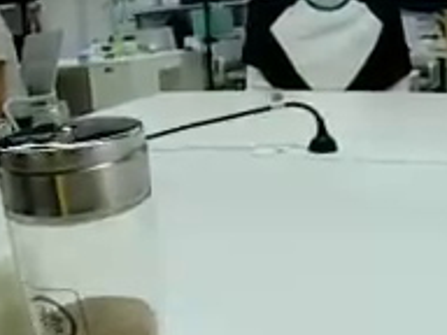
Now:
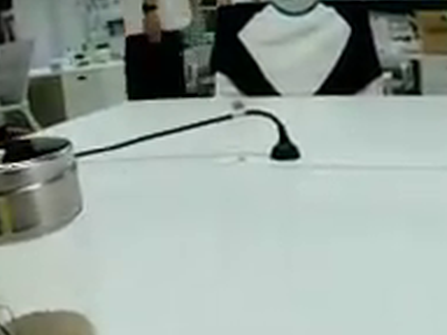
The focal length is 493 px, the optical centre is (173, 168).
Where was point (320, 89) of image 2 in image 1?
[350, 85]
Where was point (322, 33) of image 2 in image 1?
[354, 28]
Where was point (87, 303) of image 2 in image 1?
[149, 289]
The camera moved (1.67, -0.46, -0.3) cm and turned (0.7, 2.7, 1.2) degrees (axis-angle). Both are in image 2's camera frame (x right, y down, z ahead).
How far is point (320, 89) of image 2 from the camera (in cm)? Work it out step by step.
Match in image 1: (350, 85)
Lens distortion: too large to triangulate
Estimated depth ≈ 129.2 cm
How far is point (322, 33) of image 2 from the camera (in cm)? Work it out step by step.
Match in image 1: (354, 28)
Lens distortion: too large to triangulate
Estimated depth ≈ 130.5 cm
